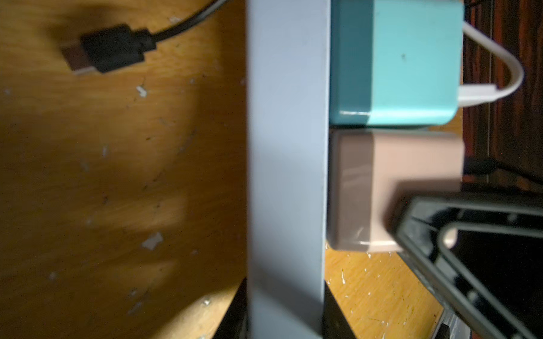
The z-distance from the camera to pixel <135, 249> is 81mm.
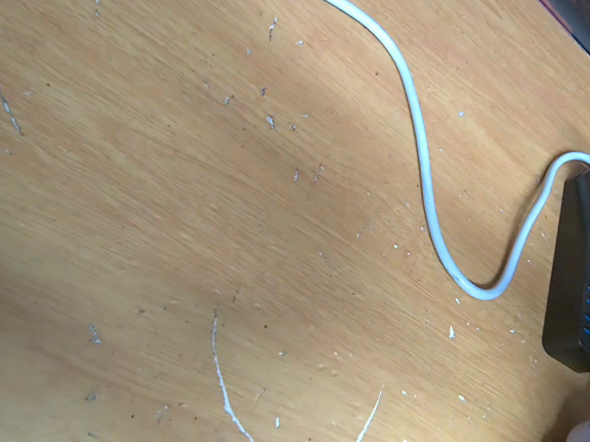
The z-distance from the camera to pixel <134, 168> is 222mm.
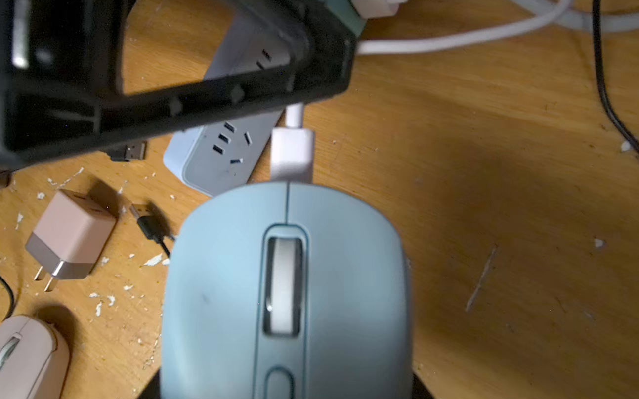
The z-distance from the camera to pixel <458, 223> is 180mm.
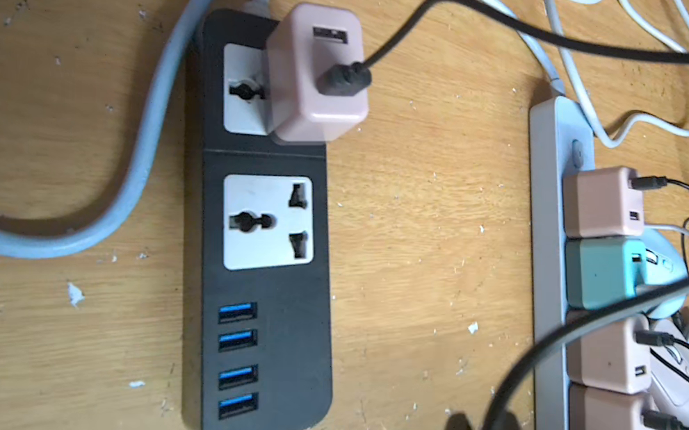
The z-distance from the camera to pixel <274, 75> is 184mm.
